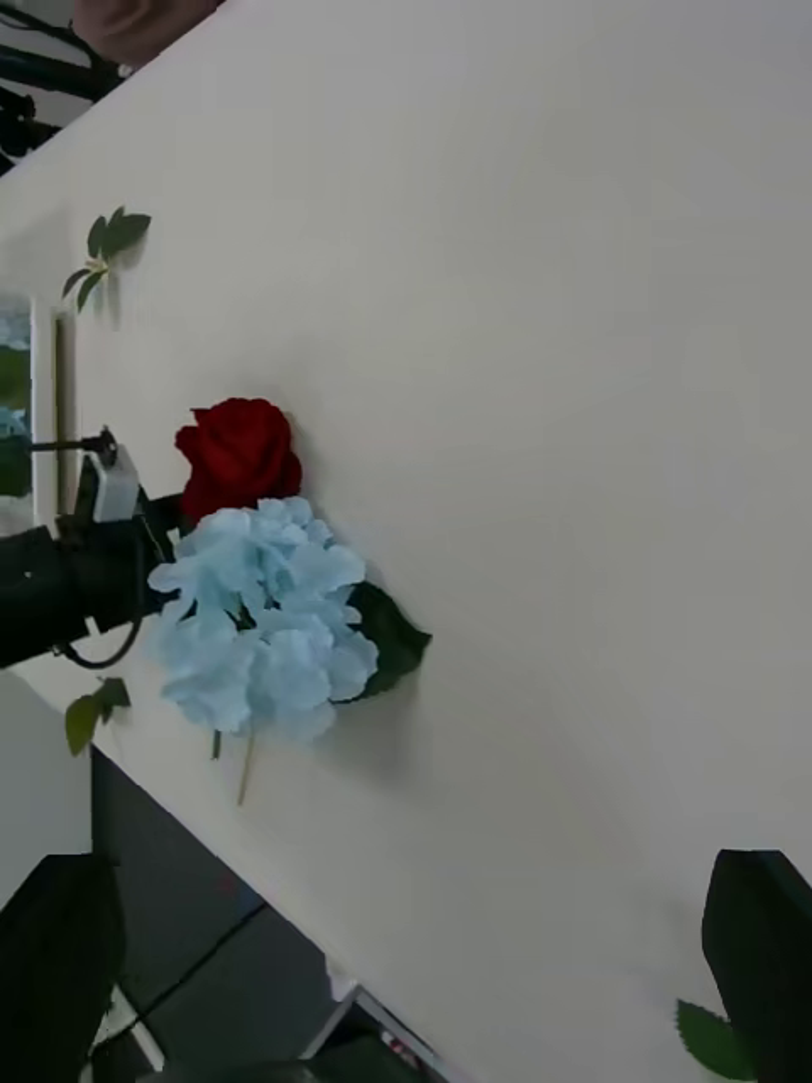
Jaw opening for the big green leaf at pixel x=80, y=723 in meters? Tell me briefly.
To fit around the big green leaf at pixel x=80, y=723, the fingers should spread 0.033m.
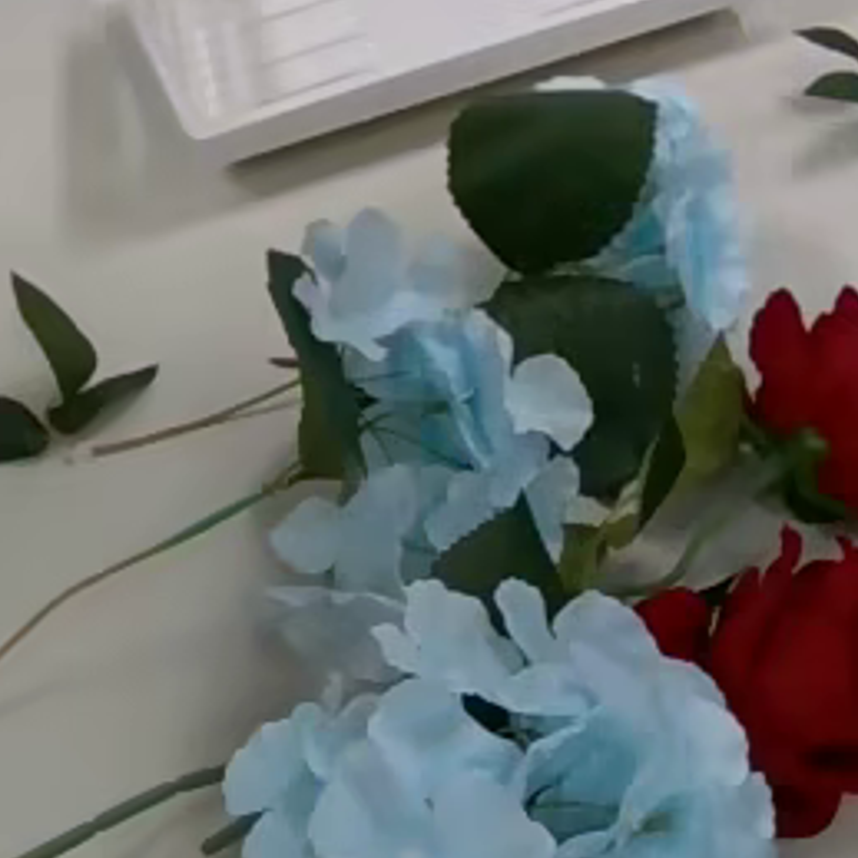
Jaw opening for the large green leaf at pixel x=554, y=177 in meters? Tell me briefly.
To fit around the large green leaf at pixel x=554, y=177, the fingers should spread 0.073m.
